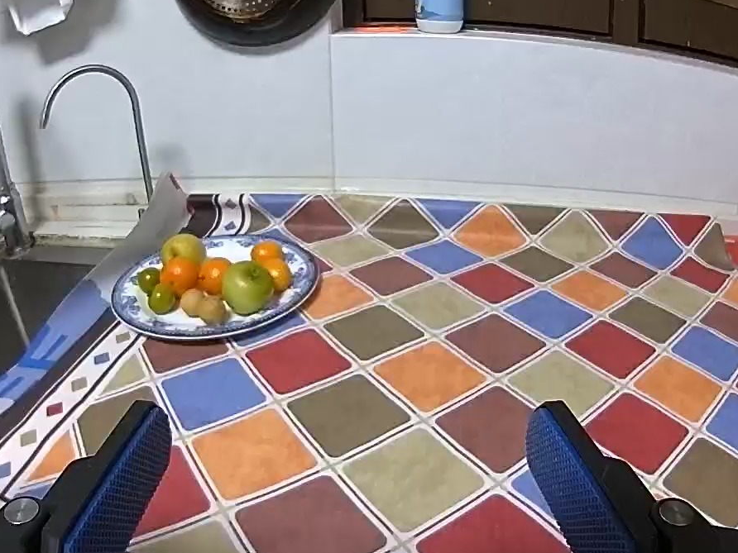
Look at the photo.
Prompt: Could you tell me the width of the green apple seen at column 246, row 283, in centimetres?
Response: 4.8

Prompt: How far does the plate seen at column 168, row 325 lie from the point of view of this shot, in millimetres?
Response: 449

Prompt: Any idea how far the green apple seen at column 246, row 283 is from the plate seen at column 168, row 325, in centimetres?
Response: 8.4

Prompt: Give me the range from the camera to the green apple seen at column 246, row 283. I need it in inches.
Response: 18.0

